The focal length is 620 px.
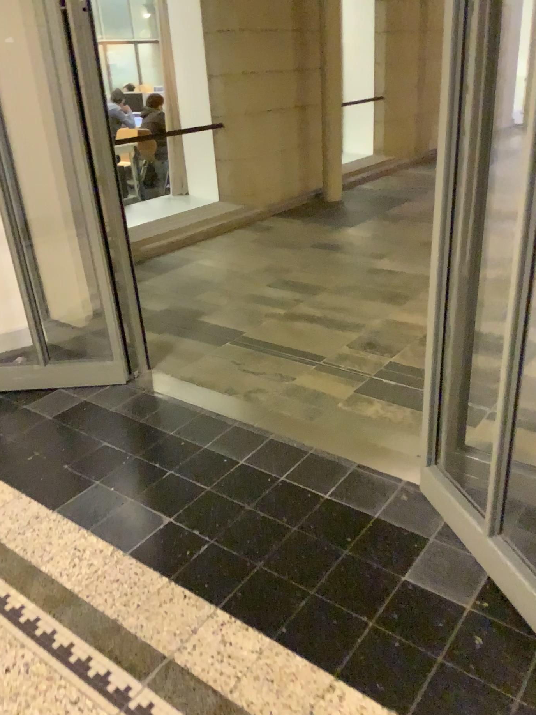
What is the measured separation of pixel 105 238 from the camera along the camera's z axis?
2.93 meters

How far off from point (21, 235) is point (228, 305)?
150 cm

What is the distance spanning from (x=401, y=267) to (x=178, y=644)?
135 inches

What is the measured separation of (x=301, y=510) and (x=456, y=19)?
1.62 m

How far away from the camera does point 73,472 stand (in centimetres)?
251

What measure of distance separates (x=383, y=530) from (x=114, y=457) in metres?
1.16

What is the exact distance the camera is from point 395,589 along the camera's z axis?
184cm

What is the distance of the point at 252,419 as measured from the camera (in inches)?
109

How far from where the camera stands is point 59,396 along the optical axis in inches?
122

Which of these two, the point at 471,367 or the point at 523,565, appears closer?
the point at 523,565

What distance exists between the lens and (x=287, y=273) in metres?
4.66

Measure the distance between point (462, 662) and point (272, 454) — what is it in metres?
1.11

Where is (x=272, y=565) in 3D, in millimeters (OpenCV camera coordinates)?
(14, 662, 1970)

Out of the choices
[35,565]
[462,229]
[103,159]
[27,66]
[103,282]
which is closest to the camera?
[462,229]

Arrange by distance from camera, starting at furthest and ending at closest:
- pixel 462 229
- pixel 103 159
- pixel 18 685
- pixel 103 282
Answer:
pixel 103 282
pixel 103 159
pixel 462 229
pixel 18 685

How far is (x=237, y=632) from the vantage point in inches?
68.8

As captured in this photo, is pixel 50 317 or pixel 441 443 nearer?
pixel 441 443

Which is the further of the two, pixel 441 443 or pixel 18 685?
pixel 441 443

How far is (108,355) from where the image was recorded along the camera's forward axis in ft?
10.3

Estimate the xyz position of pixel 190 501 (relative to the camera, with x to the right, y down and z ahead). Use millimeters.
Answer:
(-287, 534, 2298)

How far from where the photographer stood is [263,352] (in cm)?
342

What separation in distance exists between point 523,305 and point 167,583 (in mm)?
1323

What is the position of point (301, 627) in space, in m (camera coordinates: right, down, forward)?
(0.10, 0.76, 1.75)
